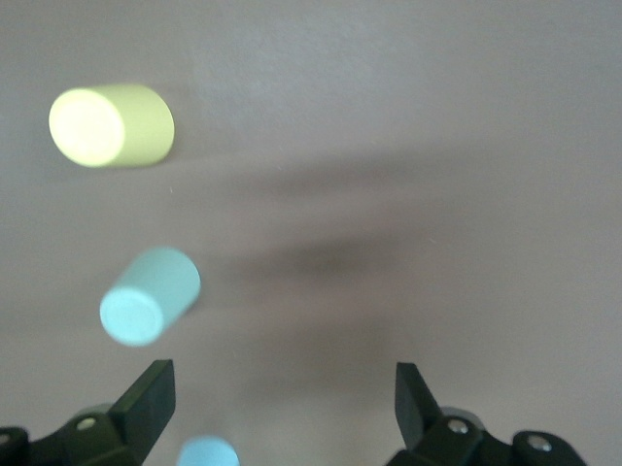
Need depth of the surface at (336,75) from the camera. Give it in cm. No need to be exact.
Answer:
34 cm
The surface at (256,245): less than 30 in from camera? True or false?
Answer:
true
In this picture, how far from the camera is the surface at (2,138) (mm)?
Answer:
360 mm
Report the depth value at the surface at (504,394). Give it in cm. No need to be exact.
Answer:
45 cm
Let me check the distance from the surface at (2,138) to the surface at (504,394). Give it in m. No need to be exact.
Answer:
0.61 m
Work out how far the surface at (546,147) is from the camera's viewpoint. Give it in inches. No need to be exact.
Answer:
14 in
